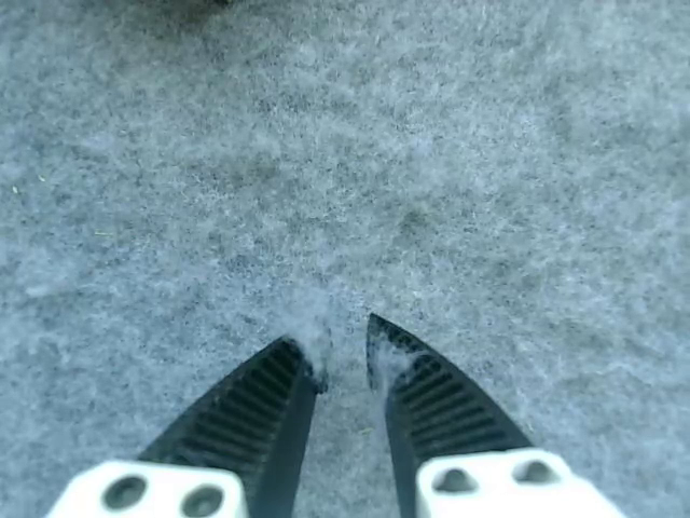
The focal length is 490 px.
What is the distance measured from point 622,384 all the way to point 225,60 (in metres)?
0.141

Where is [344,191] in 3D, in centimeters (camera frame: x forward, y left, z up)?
(13.7, 0.0, 1.9)

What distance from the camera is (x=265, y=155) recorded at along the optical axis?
13.9 cm

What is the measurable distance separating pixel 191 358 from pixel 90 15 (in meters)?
0.106

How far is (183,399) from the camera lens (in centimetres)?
13.4

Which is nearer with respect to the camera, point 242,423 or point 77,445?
point 242,423

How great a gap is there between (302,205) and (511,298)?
0.206 feet

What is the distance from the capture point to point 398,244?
13.5cm

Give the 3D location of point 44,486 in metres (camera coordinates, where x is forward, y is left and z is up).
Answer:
(0.134, 0.083, -0.063)

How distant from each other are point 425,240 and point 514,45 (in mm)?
60

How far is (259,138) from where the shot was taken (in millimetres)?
139

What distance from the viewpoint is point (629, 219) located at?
0.133 m

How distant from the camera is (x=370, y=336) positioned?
122 mm

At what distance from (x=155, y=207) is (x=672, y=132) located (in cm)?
14.5

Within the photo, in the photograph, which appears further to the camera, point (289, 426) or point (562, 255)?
point (562, 255)

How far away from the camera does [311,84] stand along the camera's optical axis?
0.140 meters

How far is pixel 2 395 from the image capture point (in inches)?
5.39

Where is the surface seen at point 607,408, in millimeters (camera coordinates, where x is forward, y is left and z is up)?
(129, -69, -40)

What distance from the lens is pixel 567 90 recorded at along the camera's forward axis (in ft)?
0.446

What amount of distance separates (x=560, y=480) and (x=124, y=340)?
11.4cm

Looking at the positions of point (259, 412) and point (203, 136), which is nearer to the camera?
point (259, 412)
